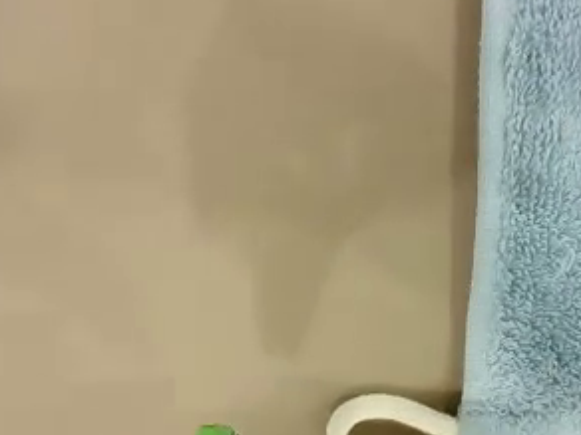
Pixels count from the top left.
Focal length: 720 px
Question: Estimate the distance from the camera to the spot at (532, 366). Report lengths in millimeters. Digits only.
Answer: 160

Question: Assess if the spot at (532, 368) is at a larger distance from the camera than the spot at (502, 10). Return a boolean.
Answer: true

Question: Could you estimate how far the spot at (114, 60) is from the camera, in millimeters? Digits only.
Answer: 150

